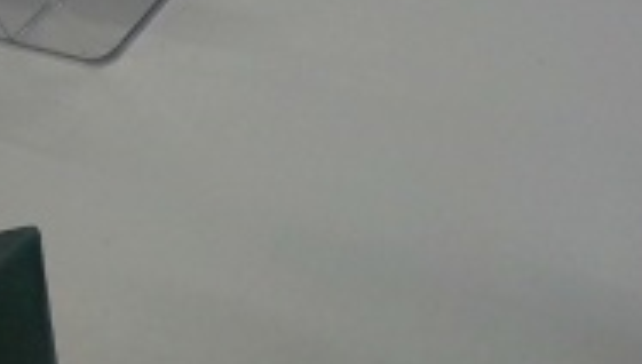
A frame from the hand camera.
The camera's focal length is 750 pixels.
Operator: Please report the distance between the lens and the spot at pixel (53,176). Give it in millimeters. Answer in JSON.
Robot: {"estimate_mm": 226}
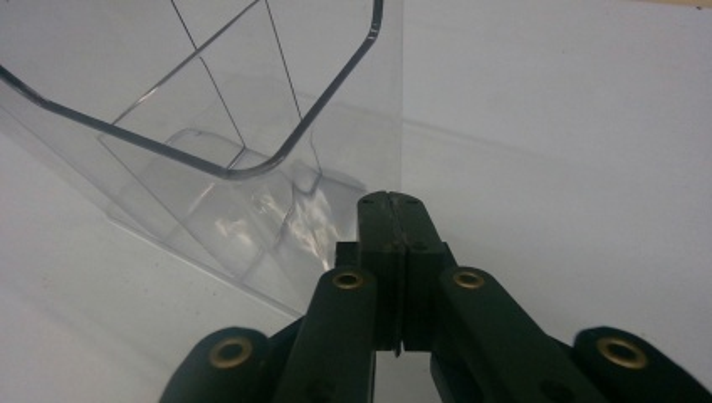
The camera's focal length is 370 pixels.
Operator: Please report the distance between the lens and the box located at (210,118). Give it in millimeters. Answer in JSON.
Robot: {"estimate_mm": 195}
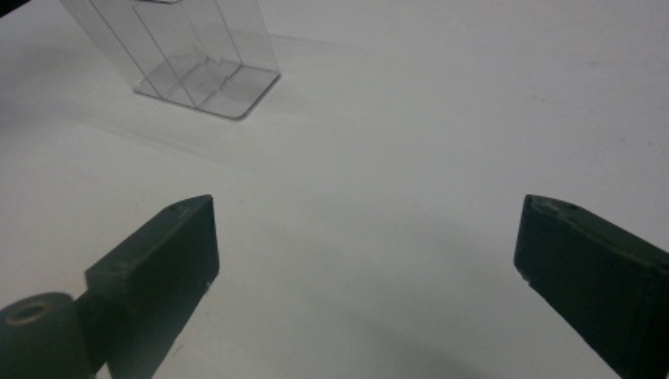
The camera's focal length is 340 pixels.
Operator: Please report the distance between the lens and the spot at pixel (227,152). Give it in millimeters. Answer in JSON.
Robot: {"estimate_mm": 234}
